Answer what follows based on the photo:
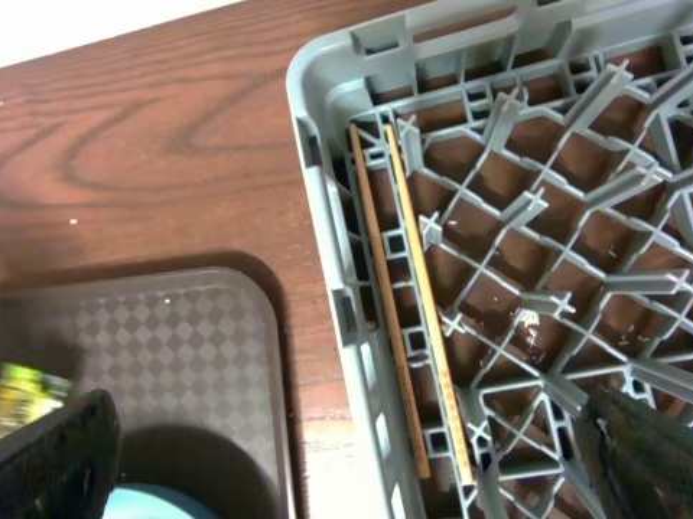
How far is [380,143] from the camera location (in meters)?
0.323

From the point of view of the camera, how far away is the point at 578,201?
307mm

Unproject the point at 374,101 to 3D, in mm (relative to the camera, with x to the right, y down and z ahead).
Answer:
(19, -109, 321)

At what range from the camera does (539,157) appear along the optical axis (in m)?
0.313

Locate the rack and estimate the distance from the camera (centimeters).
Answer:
(318, 87), 27.2 centimeters

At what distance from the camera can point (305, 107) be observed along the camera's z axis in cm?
25.3

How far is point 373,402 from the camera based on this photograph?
243 millimetres

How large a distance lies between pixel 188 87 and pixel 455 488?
357mm

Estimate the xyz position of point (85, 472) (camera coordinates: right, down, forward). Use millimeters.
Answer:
(-46, 38, 82)

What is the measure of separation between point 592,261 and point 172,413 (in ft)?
1.049

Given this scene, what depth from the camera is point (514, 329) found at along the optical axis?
30.1cm

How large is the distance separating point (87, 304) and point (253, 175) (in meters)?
0.173

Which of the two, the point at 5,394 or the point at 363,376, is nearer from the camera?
the point at 363,376

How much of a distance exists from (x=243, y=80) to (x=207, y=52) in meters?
0.041

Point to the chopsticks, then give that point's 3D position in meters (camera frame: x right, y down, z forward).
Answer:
(420, 271), at (0.048, 0.008, 0.307)

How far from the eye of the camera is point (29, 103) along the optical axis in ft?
1.317

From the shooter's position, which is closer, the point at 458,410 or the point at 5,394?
the point at 458,410

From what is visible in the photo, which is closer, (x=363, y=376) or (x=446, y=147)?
(x=363, y=376)

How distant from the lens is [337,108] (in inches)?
11.98
